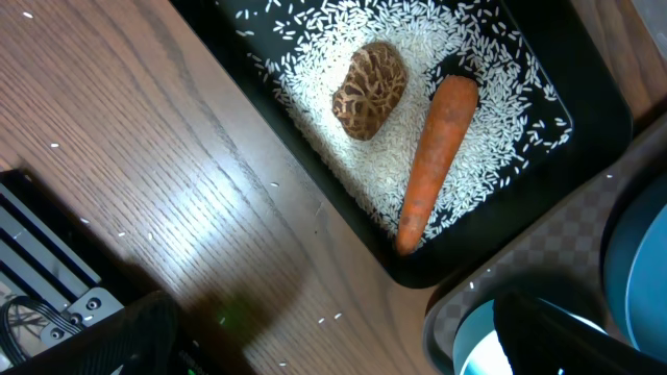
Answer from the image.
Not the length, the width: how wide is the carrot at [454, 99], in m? I'd put it at 0.024 m.
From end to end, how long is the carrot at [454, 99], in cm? I'd say 13.4 cm.
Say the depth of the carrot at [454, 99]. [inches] Depth: 8.7 in.
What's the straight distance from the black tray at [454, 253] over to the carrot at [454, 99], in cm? ~11.7 cm
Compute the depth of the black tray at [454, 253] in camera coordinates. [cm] Depth: 26.1 cm.
